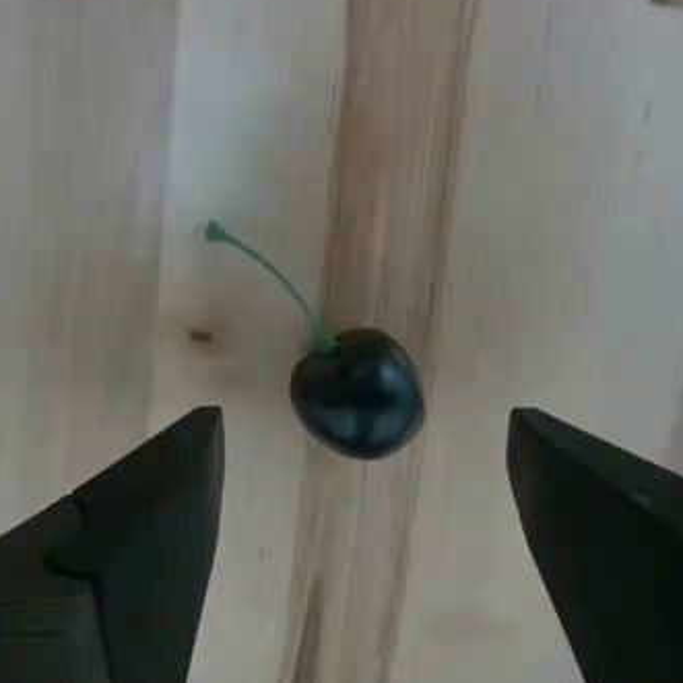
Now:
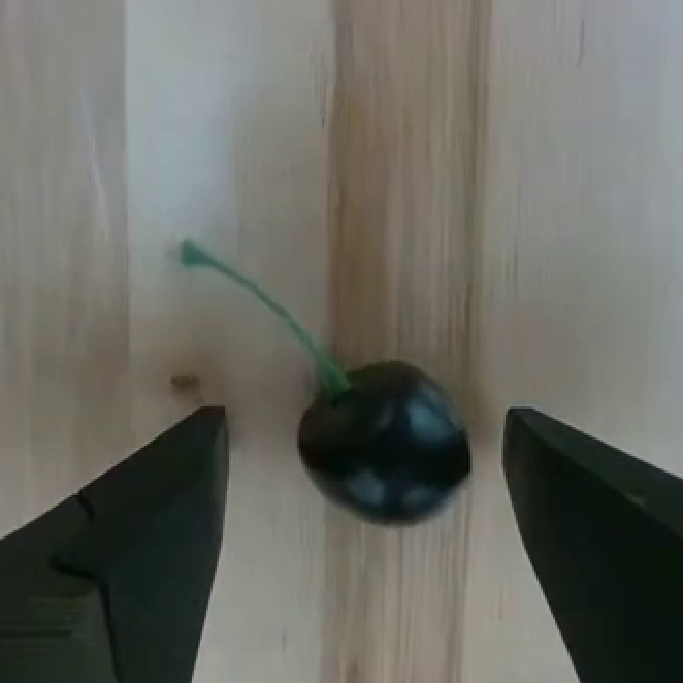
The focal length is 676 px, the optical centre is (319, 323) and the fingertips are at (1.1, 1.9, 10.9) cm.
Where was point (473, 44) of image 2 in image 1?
[453, 83]
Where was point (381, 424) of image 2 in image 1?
[358, 375]
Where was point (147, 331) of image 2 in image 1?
[173, 291]
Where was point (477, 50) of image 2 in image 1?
[456, 88]
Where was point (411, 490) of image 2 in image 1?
[377, 430]
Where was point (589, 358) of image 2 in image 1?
[527, 331]
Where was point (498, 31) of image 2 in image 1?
[474, 76]
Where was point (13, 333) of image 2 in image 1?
[61, 289]
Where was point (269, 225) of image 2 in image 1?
[280, 209]
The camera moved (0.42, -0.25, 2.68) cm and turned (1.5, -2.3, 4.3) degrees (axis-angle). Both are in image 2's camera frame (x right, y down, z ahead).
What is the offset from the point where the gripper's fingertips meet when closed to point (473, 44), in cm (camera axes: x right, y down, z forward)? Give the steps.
In image 1: (453, 83)
Lens distortion: small
Without the rotation = (453, 83) rotated by (-1.5, 2.3, -4.3) degrees = (462, 91)
Disparity in y = 91 - 44 = 47 px
Pixels from centre = 91 - 323 = -232 px
Depth = (focal length × move down - pixels from centre × move ahead) / disparity = (676 × (-0.25) - (-232) × 2.68) / 47 = (-169 - (-621.76)) / 47 = 452.76 / 47 = 9.6 cm
Right of the camera = (x - centre x) × depth / focal length = (473 - 319) × 9.6 / 676 = 2.2 cm
Down from the camera = (y - centre y) × depth / focal length = (44 - 323) × 9.6 / 676 = -4.0 cm
Offset = (right, down, depth) - fingertips = (2.2, -4.0, 9.6) - (1.1, 1.9, 10.9) = (1.1, -5.9, -1.3) cm
Is that point where the fingertips would close? no
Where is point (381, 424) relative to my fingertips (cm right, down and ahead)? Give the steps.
In image 1: (358, 375)
Lens distortion: small
Without the rotation = (358, 375) rotated by (-1.5, 2.3, -4.3) degrees = (390, 389)
Disparity in y = 389 - 424 = -35 px
Pixels from centre = 389 - 323 = 66 px
Depth = (focal length × move down - pixels from centre × move ahead) / disparity = (676 × (-0.25) - 66 × 2.68) / (-35) = (-169 - 176.88) / (-35) = -345.88 / (-35) = 9.9 cm
Right of the camera = (x - centre x) × depth / focal length = (381 - 319) × 9.9 / 676 = 0.9 cm
Down from the camera = (y - centre y) × depth / focal length = (424 - 323) × 9.9 / 676 = 1.5 cm
Offset = (right, down, depth) - fingertips = (0.9, 1.5, 9.9) - (1.1, 1.9, 10.9) = (-0.2, -0.4, -1.0) cm
Is that point where the fingertips would close? yes
